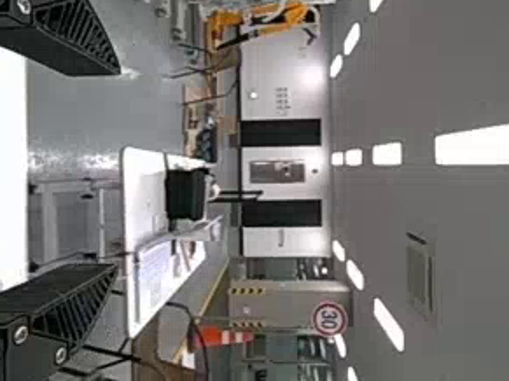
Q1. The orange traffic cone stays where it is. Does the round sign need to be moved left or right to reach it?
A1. left

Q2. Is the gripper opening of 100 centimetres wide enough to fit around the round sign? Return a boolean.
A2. true

